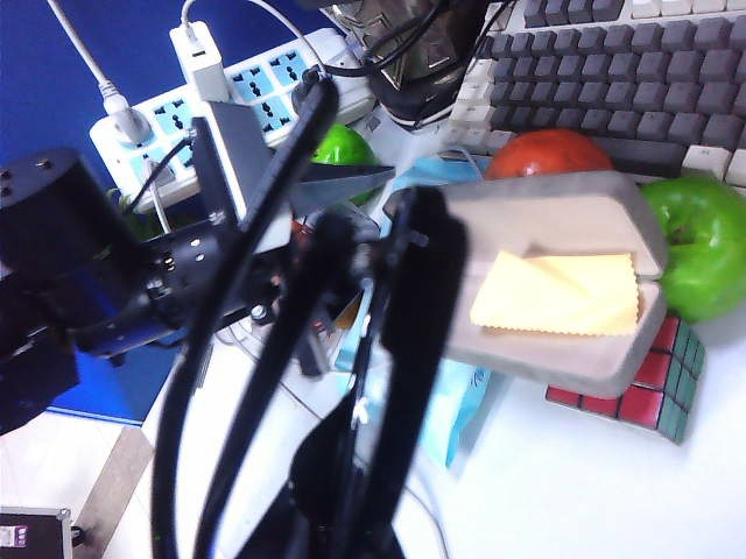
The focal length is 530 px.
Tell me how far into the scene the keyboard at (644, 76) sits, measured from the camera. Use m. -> Roughly 0.34 metres.
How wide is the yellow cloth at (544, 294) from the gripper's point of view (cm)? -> I'd estimate 4 centimetres.
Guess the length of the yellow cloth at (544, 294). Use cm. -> My estimate is 8 centimetres.
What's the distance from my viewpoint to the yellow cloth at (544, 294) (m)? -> Looks like 0.29 metres.
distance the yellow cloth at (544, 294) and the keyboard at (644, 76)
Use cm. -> Somewhere around 16 centimetres.
